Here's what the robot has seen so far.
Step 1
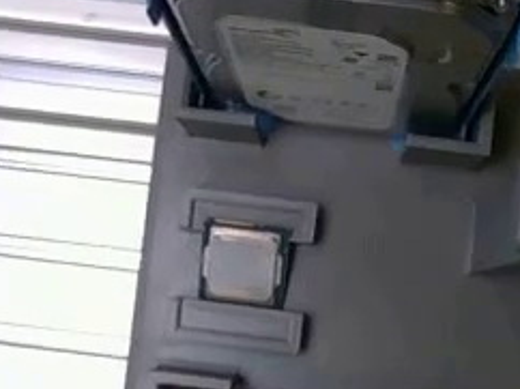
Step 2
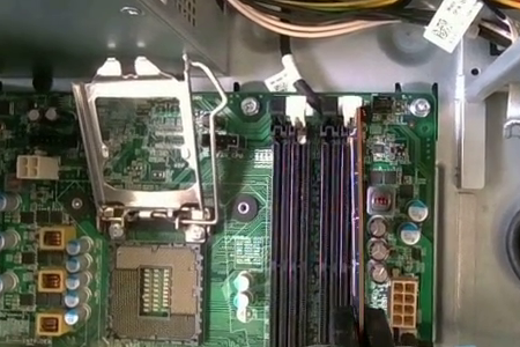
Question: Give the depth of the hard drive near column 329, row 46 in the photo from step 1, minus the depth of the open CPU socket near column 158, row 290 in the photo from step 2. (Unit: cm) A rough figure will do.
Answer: 7 centimetres

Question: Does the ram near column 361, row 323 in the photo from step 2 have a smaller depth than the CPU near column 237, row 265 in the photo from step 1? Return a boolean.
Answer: true

